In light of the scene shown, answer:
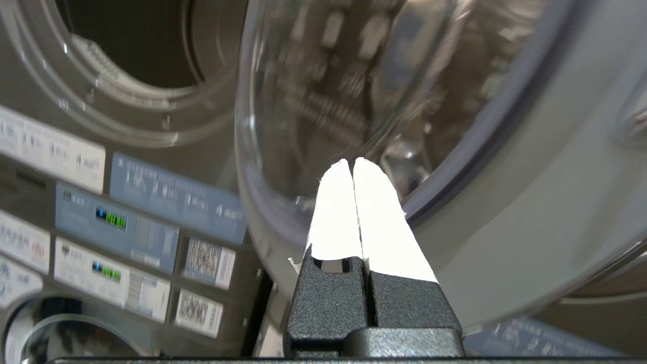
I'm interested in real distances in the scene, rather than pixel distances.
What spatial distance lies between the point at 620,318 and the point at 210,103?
0.73 metres

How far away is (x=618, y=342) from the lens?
490 millimetres

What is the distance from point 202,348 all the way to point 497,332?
1.972 feet

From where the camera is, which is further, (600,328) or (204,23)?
(204,23)

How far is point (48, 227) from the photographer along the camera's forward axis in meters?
0.71

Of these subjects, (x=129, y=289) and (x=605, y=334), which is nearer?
(x=605, y=334)

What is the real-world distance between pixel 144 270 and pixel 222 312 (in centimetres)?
18.6

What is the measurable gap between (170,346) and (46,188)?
1.408ft

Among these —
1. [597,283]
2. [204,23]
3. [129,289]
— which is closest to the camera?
[597,283]

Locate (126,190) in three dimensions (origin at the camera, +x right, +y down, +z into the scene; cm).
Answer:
(-38.9, 1.6, 63.9)

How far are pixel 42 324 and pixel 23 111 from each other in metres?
0.53

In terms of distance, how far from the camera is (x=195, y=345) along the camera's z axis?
0.73 metres

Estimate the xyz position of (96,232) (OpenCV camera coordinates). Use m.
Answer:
(-0.478, 0.103, 0.682)

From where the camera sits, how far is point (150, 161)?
2.013 ft

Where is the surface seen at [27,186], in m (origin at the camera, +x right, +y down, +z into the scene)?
(-0.631, 0.007, 0.691)

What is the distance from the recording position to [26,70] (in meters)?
0.62

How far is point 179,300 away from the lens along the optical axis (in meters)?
0.70

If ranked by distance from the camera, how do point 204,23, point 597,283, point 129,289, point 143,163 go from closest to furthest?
point 597,283
point 143,163
point 129,289
point 204,23

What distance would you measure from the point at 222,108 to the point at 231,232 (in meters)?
0.23

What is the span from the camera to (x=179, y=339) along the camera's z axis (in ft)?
2.40

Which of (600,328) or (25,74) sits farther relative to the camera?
(25,74)

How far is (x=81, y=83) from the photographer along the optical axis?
2.069 feet

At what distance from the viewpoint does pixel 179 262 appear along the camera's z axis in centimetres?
66.8
